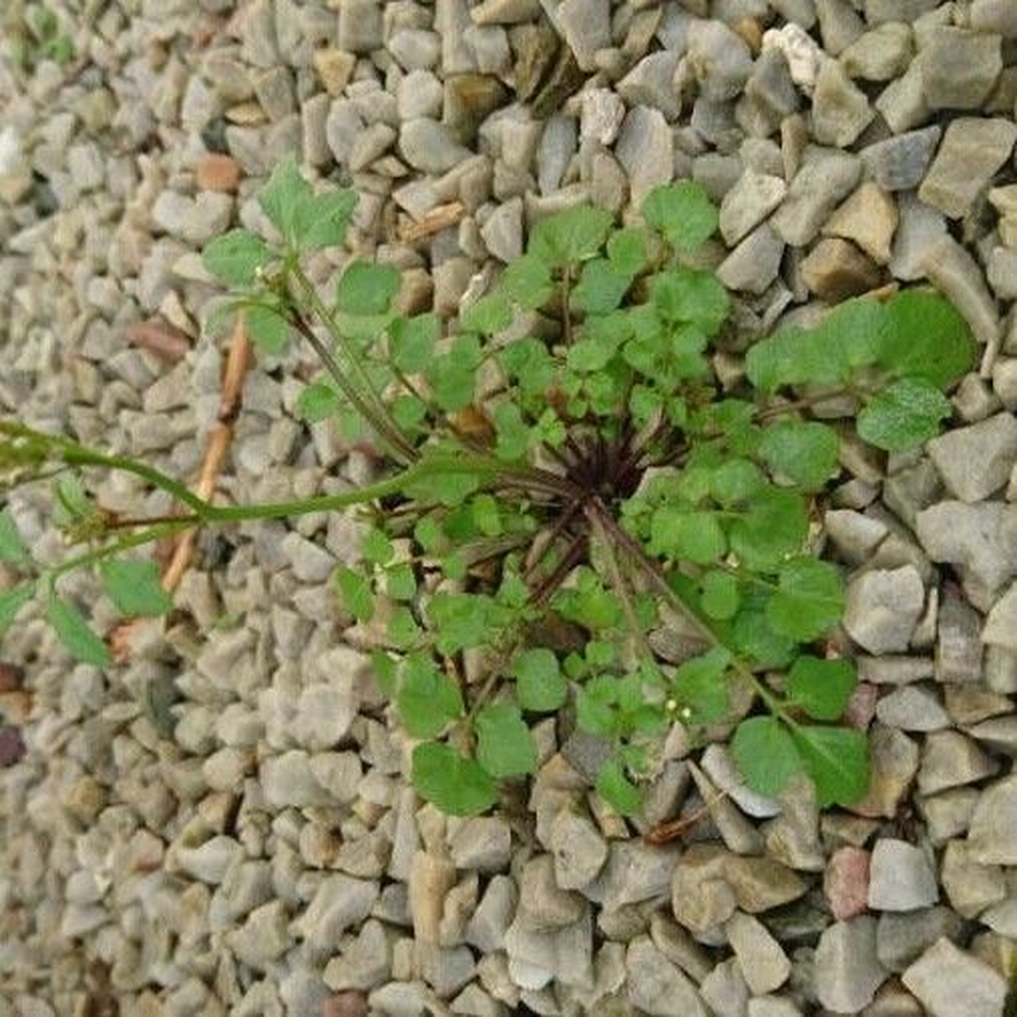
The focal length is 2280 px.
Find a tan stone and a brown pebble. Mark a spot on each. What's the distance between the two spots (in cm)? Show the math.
Tan stone: pixel (867, 222), depth ≈ 44.5 cm
Brown pebble: pixel (159, 338), depth ≈ 56.7 cm
Gap across the image ≈ 15.8 cm
Depth gap = 56.7 - 44.5 = 12.2 cm
Total distance = √(gap across the image² + depth gap²) = √(15.8² + 12.2²) = 20.0 cm
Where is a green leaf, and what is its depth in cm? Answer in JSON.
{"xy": [925, 338], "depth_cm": 42.2}
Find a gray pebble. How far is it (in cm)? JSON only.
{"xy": [815, 193], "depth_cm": 45.2}
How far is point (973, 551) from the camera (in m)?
0.428
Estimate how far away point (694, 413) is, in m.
0.453
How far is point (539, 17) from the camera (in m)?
0.498
